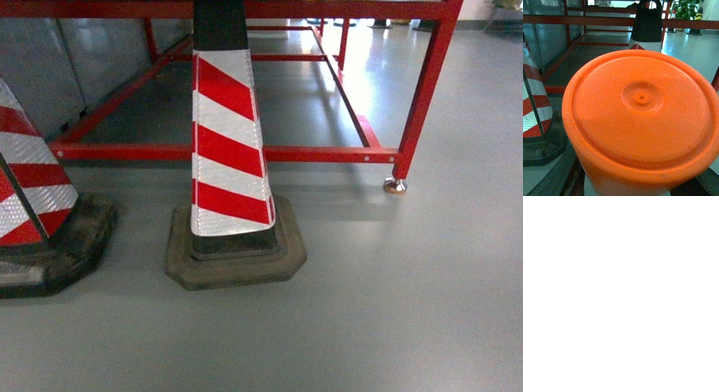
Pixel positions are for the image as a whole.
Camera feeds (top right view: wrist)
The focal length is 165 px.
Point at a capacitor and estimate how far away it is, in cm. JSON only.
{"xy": [642, 118], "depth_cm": 6.2}
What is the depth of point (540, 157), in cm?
70.4
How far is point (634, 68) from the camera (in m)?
0.063
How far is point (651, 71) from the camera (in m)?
0.063
